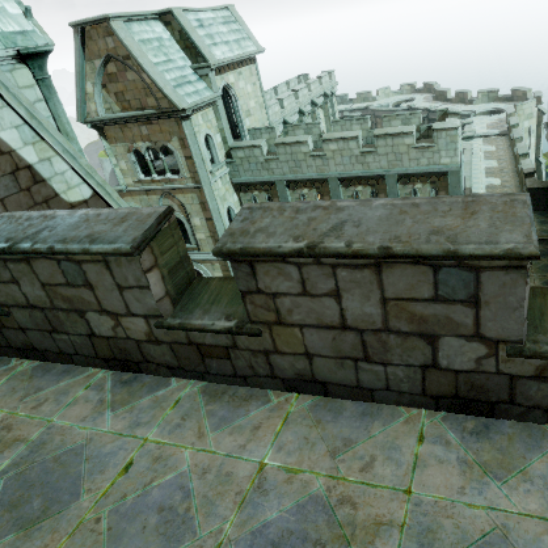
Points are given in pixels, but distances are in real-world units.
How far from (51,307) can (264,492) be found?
3054mm

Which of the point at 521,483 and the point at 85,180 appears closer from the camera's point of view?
the point at 521,483

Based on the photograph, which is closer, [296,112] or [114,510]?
[114,510]

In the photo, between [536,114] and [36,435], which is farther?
[536,114]

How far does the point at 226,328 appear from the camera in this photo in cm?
400

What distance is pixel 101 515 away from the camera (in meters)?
3.70

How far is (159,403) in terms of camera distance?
4.57 m

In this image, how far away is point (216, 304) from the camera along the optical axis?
14.0ft

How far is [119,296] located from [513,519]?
3.75 metres

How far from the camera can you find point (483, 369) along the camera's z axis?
3.14 meters

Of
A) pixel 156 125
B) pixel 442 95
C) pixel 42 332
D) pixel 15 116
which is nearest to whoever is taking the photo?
pixel 42 332

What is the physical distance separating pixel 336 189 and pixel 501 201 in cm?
2025

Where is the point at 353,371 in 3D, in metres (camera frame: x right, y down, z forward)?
(0.71, 0.84, 3.71)

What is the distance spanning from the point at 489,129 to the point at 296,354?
40.3 metres

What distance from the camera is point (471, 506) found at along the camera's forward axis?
2.90 m

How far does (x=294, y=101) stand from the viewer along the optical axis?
108 ft

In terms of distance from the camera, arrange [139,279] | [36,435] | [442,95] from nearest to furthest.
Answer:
[139,279], [36,435], [442,95]

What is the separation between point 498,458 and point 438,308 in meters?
1.23

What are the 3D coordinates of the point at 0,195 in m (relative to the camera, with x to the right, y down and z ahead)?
(-4.37, -1.32, 7.41)

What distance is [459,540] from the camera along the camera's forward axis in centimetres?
277

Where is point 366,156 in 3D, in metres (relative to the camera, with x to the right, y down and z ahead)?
(4.83, -6.12, 20.84)

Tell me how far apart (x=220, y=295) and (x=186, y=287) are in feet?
1.41

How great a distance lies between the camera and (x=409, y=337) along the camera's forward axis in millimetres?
3249
